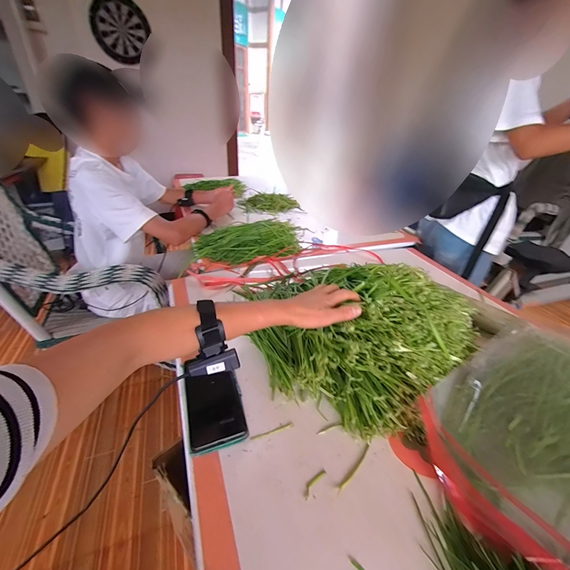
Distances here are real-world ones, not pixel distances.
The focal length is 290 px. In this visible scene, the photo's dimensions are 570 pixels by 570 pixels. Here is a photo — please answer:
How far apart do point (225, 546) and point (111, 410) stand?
3.345 ft

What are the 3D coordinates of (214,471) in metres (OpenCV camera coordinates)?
(-0.089, 0.235, 0.363)

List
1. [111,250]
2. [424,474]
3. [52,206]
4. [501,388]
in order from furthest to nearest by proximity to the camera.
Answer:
[52,206] → [111,250] → [501,388] → [424,474]

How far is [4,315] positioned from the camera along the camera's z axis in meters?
1.68

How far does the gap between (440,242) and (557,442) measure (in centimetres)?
76.6

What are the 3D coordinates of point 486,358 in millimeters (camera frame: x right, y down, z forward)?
(331, 121, 473)

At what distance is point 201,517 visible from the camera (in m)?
0.33

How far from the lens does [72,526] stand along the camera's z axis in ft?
2.78

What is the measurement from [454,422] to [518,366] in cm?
17.5

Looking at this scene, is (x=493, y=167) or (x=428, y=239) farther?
(x=428, y=239)

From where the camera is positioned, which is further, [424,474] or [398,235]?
[398,235]

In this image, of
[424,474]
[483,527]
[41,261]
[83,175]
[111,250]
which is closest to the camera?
[483,527]

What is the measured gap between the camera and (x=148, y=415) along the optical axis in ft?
3.78

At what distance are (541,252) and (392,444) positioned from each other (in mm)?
1798

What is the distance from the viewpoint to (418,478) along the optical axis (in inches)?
14.42

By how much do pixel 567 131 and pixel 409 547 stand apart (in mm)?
992

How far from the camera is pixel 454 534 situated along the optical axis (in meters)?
0.31

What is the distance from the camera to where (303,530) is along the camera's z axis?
12.41 inches

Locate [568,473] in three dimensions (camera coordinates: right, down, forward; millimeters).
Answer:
(333, 221, 338)

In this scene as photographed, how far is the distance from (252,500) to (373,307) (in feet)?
0.97

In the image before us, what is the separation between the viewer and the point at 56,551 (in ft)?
2.62

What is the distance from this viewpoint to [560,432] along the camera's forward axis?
0.37m
